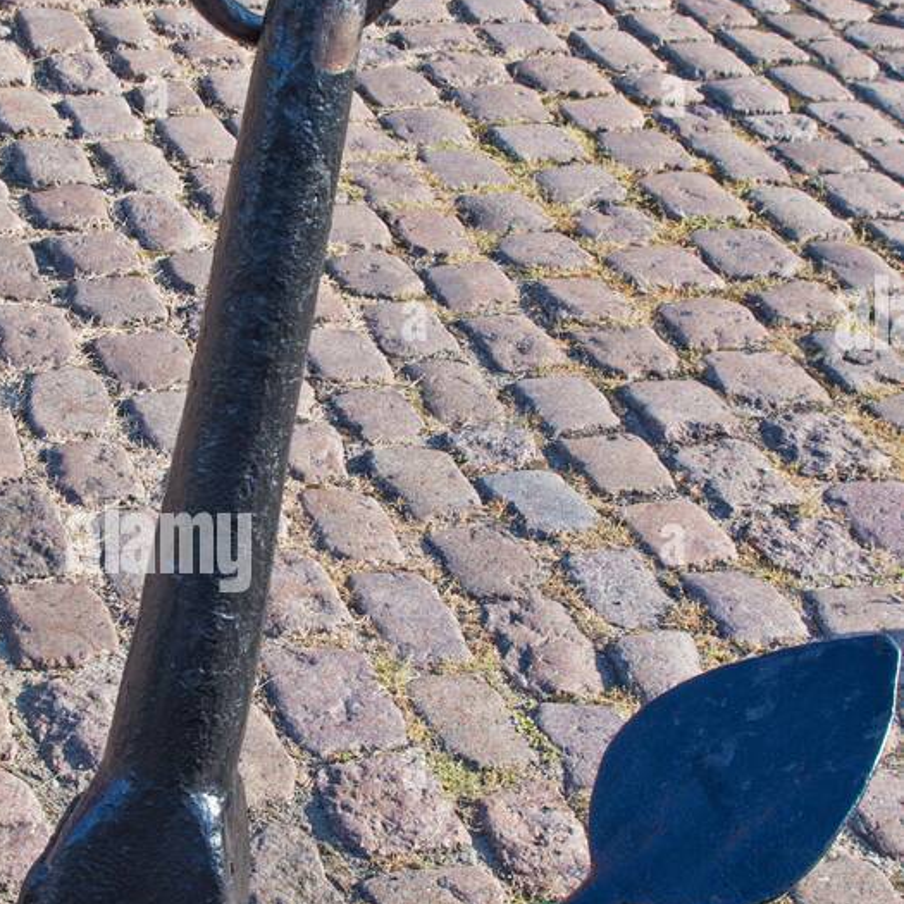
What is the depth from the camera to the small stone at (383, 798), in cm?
314.1
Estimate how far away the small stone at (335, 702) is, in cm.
331.2
